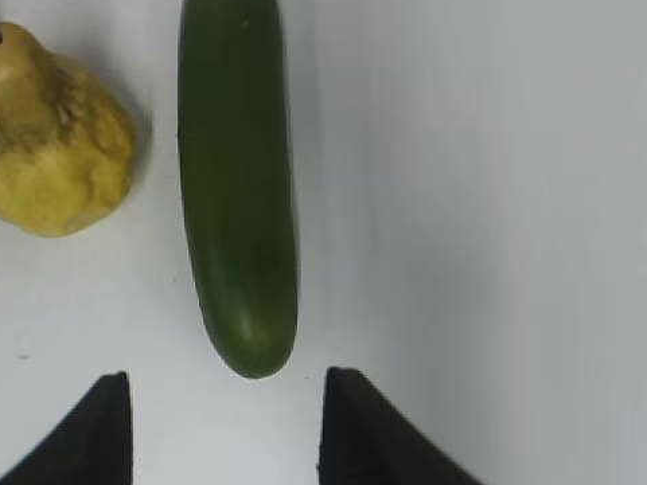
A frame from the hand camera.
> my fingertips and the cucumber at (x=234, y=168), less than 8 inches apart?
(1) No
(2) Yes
(2)
